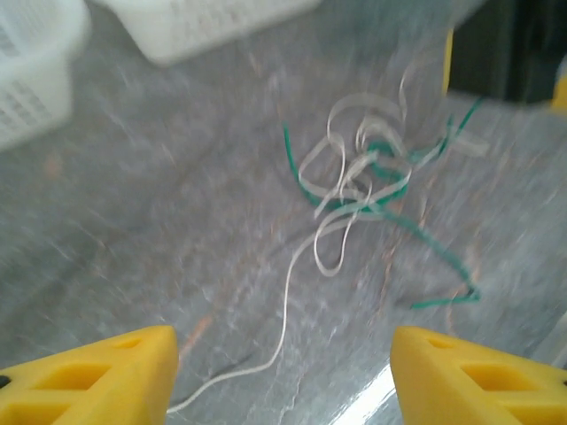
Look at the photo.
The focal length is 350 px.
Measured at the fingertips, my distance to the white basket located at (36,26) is 30.6 cm.
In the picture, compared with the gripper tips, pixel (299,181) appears higher.
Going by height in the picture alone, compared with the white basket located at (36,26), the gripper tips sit lower.
